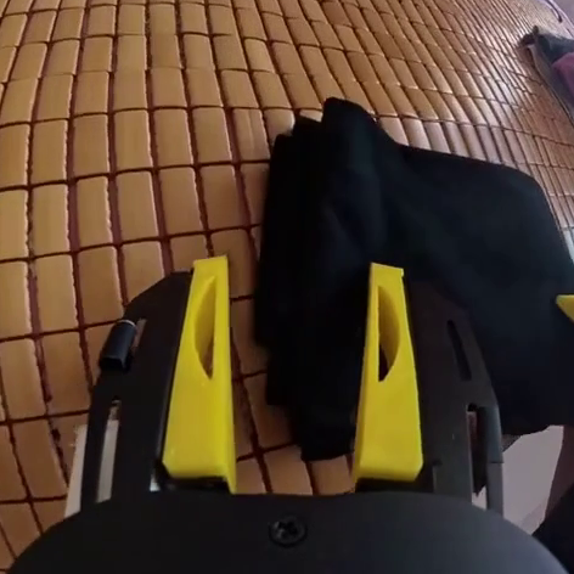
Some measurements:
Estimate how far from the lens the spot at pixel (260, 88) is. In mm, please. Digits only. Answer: 213
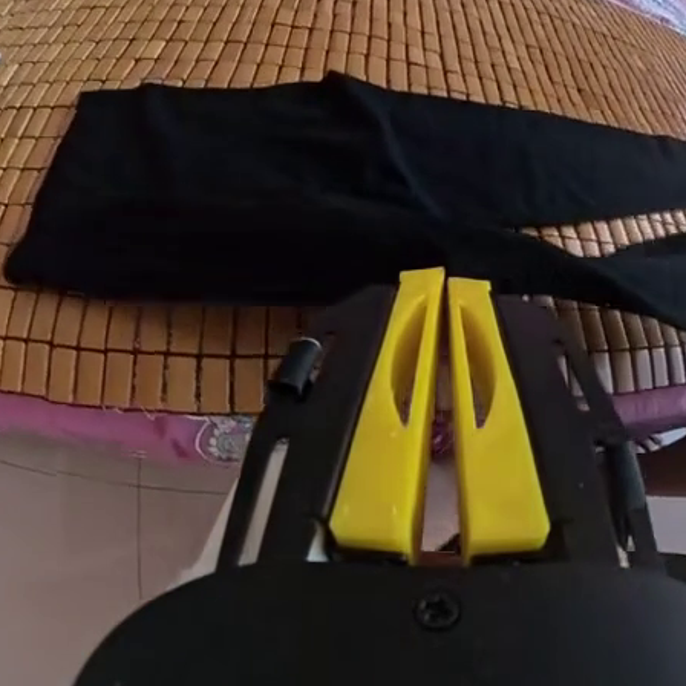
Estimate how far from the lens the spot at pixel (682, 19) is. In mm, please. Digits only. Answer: 674
